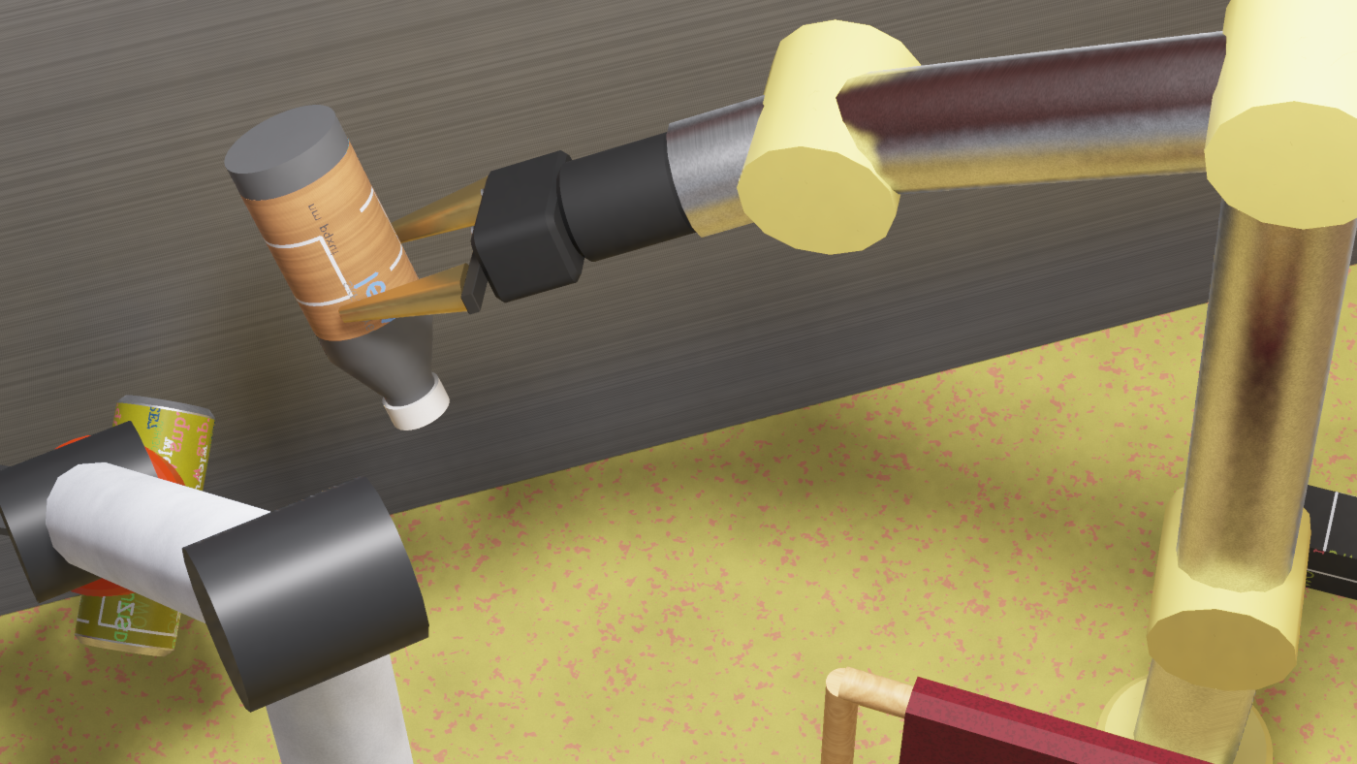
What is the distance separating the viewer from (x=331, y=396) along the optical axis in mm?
1594

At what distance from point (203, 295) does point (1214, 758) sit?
589mm

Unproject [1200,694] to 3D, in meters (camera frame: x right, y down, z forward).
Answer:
(0.261, 0.156, 1.389)

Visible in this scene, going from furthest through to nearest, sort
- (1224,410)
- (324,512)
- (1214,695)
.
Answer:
1. (1214,695)
2. (1224,410)
3. (324,512)

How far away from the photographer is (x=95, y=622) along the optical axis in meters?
1.458

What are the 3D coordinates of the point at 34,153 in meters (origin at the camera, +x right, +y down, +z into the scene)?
(-0.318, -0.113, 1.371)

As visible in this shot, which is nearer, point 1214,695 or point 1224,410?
point 1224,410

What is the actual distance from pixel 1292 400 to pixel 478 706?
537 millimetres

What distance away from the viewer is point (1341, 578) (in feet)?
5.123

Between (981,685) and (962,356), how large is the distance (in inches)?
11.21

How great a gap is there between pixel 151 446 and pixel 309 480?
19.8 cm

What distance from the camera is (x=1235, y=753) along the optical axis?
4.777 feet

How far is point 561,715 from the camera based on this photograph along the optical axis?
1534 millimetres

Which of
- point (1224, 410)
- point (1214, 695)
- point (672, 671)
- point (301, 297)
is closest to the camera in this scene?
point (1224, 410)

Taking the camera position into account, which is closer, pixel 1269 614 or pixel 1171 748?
pixel 1269 614

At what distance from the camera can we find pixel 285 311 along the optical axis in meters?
1.523

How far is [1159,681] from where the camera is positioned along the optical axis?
4.626 feet

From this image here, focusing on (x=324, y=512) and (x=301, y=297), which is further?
(x=301, y=297)

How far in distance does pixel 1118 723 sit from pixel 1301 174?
1.648 feet

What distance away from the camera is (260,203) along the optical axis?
126.9cm

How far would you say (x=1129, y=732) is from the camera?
4.871 ft

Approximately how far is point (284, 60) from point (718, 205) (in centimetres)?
25.9

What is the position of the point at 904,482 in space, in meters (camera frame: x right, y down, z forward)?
(0.133, 0.059, 1.625)
